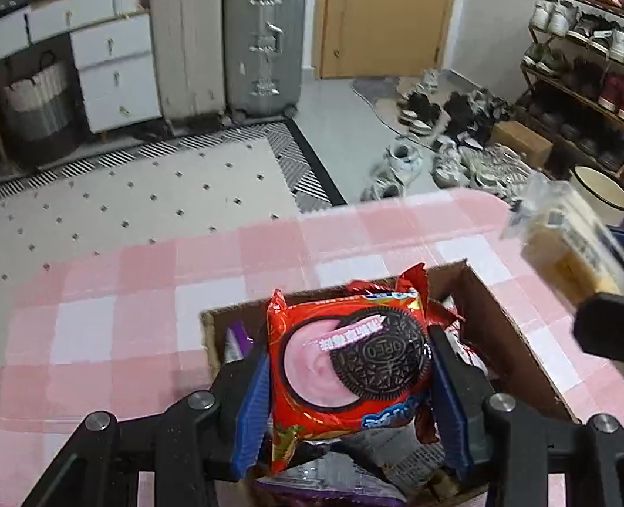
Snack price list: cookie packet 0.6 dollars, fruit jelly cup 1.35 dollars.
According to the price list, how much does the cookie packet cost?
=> The cookie packet costs 0.6 dollars.
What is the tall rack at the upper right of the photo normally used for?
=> It is used for storing shoes.
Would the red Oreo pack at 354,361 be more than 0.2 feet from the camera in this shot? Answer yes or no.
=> Yes
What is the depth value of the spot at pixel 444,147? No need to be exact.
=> 6 feet
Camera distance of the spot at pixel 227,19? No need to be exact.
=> 5 feet
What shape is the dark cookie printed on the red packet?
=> Round
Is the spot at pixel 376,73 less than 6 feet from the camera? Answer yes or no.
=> No
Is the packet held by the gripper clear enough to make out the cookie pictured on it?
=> Yes, the cookie picture on the held packet is clear enough to make out.
